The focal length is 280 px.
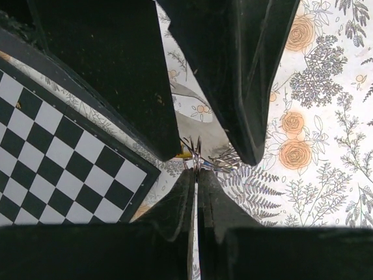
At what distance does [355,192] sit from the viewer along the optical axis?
0.340 m

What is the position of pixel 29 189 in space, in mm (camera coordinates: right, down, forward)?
(-241, 77, 446)

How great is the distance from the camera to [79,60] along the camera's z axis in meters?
0.089

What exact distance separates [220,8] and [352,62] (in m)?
0.318

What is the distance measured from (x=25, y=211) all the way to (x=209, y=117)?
1.090 feet

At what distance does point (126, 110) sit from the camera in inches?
4.23

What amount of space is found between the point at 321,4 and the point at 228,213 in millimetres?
317

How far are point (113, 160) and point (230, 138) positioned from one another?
0.322 metres

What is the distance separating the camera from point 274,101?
0.342 meters

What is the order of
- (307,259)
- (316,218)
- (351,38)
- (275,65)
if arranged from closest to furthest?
1. (307,259)
2. (275,65)
3. (351,38)
4. (316,218)

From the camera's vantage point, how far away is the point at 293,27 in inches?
12.55

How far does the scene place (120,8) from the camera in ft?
0.330

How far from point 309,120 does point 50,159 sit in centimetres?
36.6

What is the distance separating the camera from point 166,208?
0.090m

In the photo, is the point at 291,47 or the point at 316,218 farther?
the point at 316,218

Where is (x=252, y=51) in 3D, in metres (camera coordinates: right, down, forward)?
(0.020, -0.027, 0.083)

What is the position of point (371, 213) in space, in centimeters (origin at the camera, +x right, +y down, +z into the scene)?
(23.7, 9.5, 34.0)

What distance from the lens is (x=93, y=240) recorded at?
33mm

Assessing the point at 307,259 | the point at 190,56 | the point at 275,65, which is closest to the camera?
the point at 307,259

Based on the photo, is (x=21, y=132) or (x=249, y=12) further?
(x=21, y=132)

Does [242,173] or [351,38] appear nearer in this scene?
[351,38]

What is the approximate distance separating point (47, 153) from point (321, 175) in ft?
1.258

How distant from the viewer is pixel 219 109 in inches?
3.35
